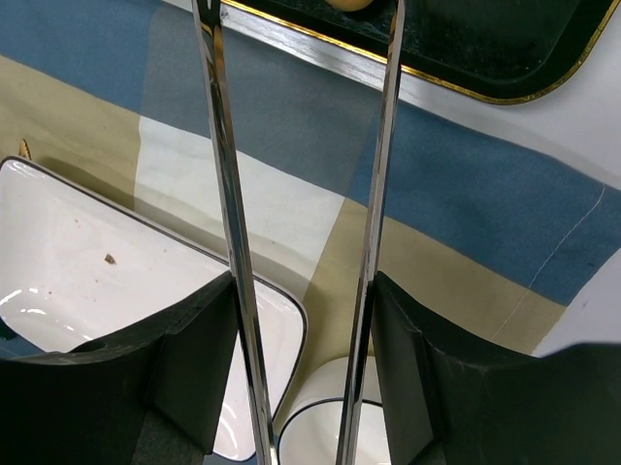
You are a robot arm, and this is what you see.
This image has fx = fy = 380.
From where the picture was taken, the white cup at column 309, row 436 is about 246 mm away.
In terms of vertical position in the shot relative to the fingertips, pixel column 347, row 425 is further down.
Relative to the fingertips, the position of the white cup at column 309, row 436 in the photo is lower.
